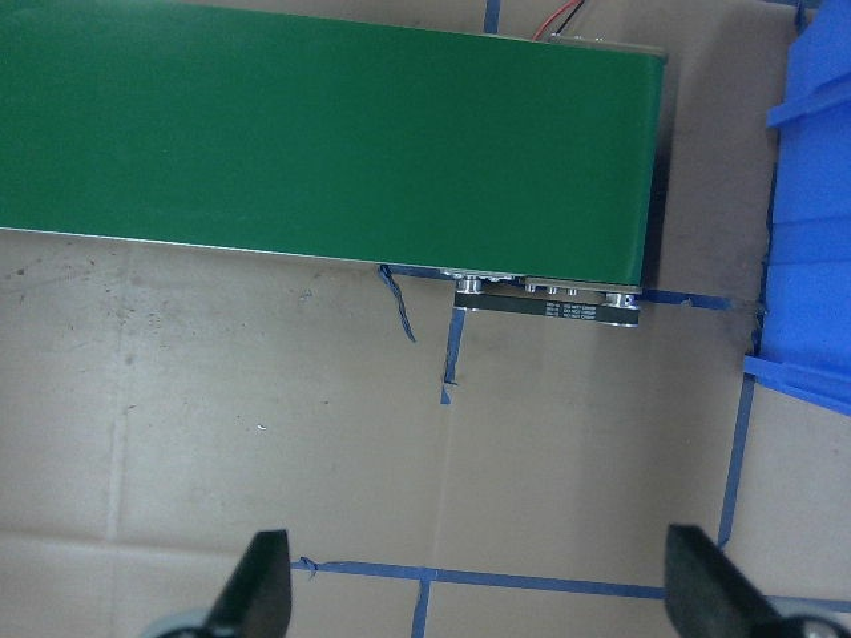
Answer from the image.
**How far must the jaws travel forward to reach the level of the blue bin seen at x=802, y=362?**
26.9cm.

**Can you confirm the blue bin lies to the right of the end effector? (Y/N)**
Y.

